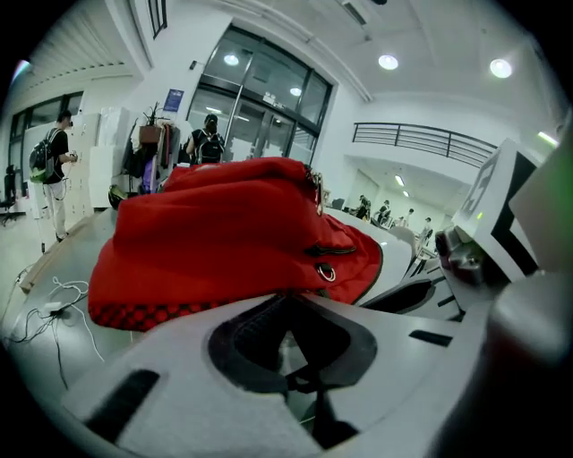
Where in the image do you see a backpack, and how far from the camera (in cm)?
Answer: [234, 233], 10 centimetres
How far is the spot at pixel [342, 172] from the spot at pixel [346, 175]?
Answer: Roughly 28 centimetres.
Camera-to-spot at pixel [364, 208] range?
Answer: Roughly 483 centimetres.
